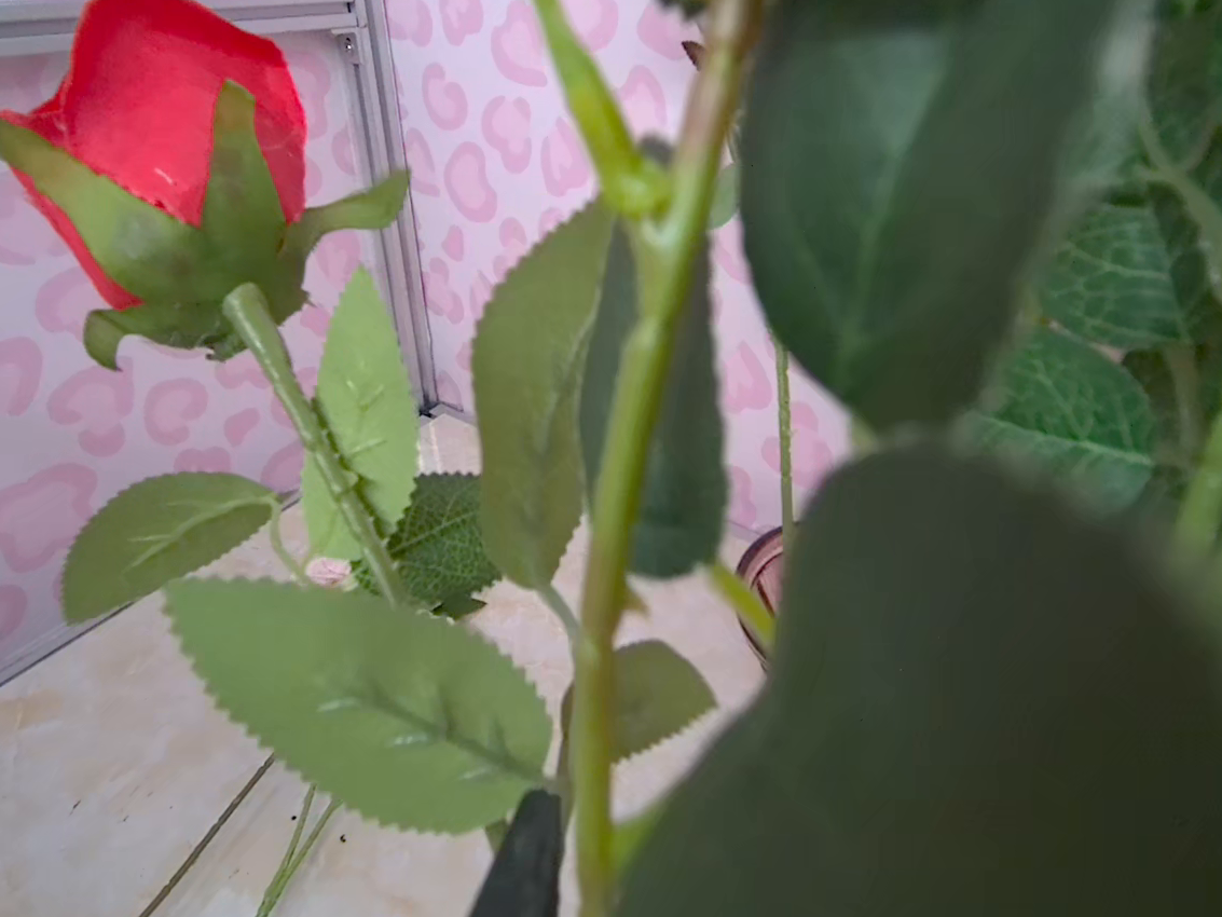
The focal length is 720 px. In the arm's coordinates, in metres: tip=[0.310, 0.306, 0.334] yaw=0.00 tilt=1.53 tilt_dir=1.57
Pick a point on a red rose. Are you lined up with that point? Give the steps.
Red rose: pixel (126, 117)
Spot straight below the gripper: (604, 828)
Error right in the image ≈ -0.087 m
Error up in the image ≈ 0.088 m
Image right, in the arm's axes = (cos(yaw), sin(yaw)) = (cos(0.00), sin(0.00)) = (1.000, 0.000)
Image up, in the arm's axes = (-sin(yaw), cos(yaw)) = (0.000, 1.000)
Move = error right * image right + error up * image up = -0.087 * (1.000, 0.000) + 0.088 * (0.000, 1.000) = (-0.087, 0.088) m
Target = tip + move = (0.310, 0.306) + (-0.087, 0.088) = (0.223, 0.394) m
Distance to move = sqrt((-0.087)^2 + 0.088^2) = 0.124 m
Lined up (within 0.02 m)? 0.124 >= 0.02, so no
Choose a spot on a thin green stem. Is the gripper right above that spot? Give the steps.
Thin green stem: pixel (263, 912)
Spot straight below the gripper: (604, 828)
Error right in the image ≈ -0.193 m
Error up in the image ≈ 0.163 m (measured in the arm's xy plane; from this camera angle, the point appears below the landing spot)
Image right, in the arm's axes = (cos(yaw), sin(yaw)) = (cos(0.00), sin(0.00)) = (1.000, 0.000)
Image up, in the arm's axes = (-sin(yaw), cos(yaw)) = (0.000, 1.000)
Move = error right * image right + error up * image up = -0.193 * (1.000, 0.000) + 0.163 * (0.000, 1.000) = (-0.193, 0.163) m
Target = tip + move = (0.310, 0.306) + (-0.193, 0.163) = (0.117, 0.469) m
Distance to move = sqrt((-0.193)^2 + 0.163^2) = 0.253 m
Lined up (within 0.02 m)? 0.253 >= 0.02, so no
